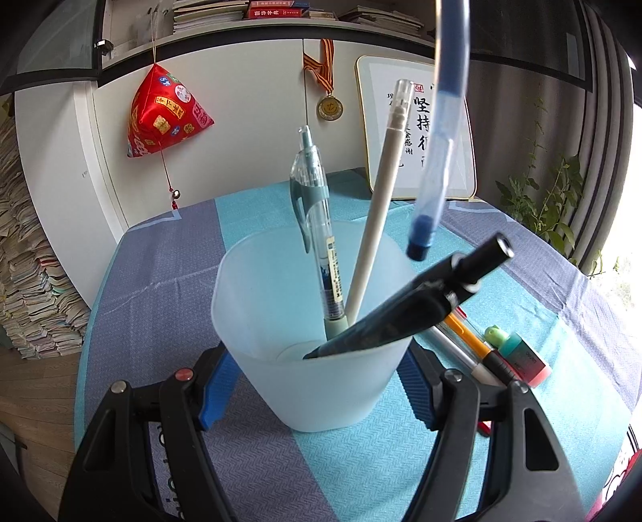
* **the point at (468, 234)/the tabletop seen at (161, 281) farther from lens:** the point at (468, 234)
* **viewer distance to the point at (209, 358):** 8cm
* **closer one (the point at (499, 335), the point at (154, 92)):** the point at (499, 335)
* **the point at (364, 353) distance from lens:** 7cm
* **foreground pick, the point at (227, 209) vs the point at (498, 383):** the point at (498, 383)
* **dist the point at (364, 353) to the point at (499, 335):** 15cm
